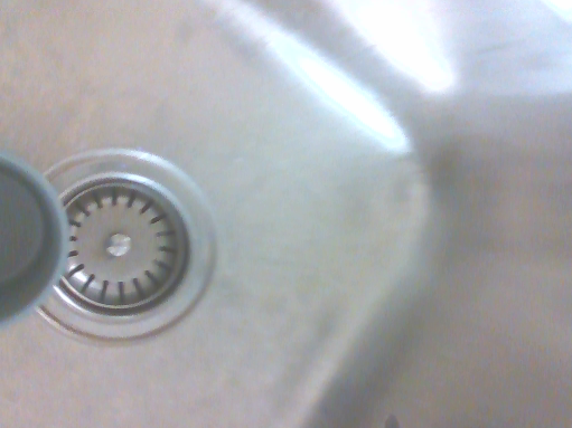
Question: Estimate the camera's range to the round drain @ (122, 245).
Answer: 0.413 metres

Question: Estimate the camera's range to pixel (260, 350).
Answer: 0.434 metres

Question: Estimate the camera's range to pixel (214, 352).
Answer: 0.425 metres

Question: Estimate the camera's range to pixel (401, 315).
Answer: 0.448 metres

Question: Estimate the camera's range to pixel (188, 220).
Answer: 0.421 metres

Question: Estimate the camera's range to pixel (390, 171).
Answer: 0.453 metres

